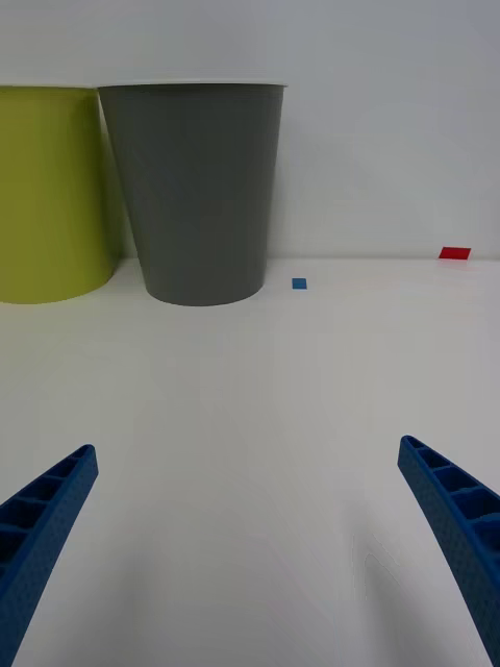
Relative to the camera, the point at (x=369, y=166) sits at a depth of 56.0cm.
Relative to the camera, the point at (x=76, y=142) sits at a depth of 44.5cm.
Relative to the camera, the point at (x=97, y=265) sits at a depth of 53.5cm.
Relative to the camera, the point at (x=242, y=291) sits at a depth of 50.0cm.
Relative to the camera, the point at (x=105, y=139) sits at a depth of 52.2cm.
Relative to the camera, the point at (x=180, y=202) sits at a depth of 42.1cm.
